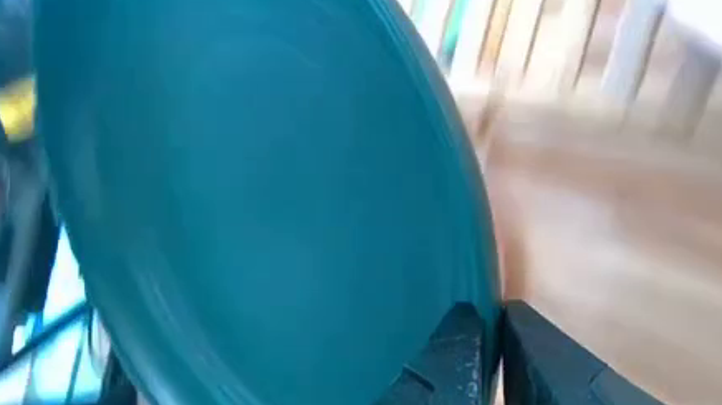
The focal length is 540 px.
* **camera range to the point at column 648, row 47:** 366 mm
* **viewer distance to the point at column 683, row 14:** 352 mm
* **lens-to-point at column 661, row 367 distance:** 326 mm
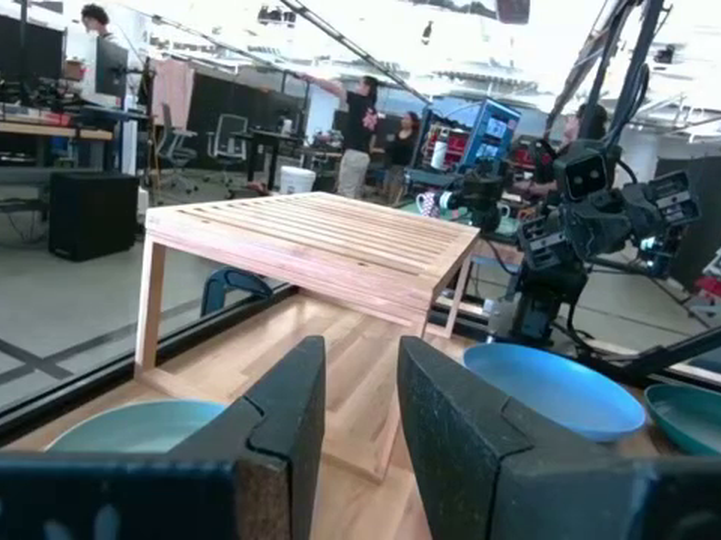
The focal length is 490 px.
* **camera range to the point at column 77, row 183:** 3116 mm
* **viewer distance to the point at column 17, row 201:** 3407 mm
* **lens-to-point at column 455, row 503 distance:** 76 mm
